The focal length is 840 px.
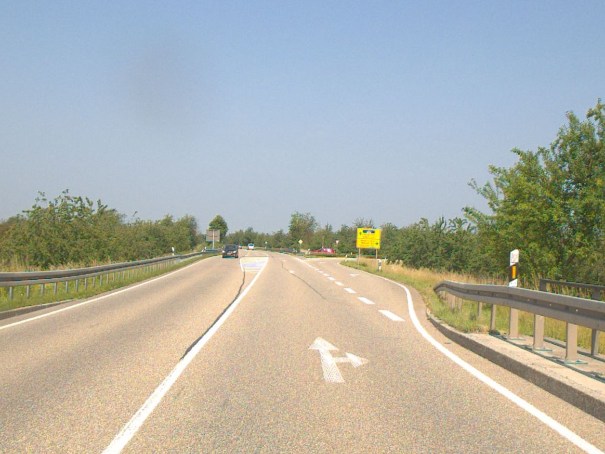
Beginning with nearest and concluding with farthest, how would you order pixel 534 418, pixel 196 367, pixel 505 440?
1. pixel 505 440
2. pixel 534 418
3. pixel 196 367

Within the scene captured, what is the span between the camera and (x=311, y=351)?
39.1ft

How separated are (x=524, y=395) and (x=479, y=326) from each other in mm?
5267

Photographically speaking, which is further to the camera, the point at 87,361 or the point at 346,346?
the point at 346,346

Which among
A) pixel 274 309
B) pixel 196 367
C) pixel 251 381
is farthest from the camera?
pixel 274 309

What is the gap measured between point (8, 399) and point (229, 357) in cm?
354

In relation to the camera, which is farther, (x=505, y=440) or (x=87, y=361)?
(x=87, y=361)

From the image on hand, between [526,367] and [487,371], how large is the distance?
475mm

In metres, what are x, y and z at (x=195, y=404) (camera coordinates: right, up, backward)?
(-1.00, -1.59, -7.85)

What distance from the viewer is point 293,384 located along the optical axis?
9.01 metres

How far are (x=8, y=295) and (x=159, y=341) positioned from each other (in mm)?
9395

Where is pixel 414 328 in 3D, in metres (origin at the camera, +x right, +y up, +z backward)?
(2.11, -1.82, -15.79)

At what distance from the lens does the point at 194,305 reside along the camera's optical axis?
20.6 metres

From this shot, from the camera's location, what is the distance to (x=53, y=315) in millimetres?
17390

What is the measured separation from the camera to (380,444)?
6458 mm

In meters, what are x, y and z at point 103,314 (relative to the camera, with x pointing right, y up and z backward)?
(-4.19, -1.75, -17.64)

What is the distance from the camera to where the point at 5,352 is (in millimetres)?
11234

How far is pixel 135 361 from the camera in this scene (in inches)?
415

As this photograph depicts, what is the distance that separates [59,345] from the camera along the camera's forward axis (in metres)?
12.1

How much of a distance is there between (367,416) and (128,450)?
230 cm

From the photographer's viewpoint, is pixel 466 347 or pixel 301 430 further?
pixel 466 347

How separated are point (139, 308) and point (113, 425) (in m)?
12.7

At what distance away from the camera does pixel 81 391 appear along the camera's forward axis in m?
8.36
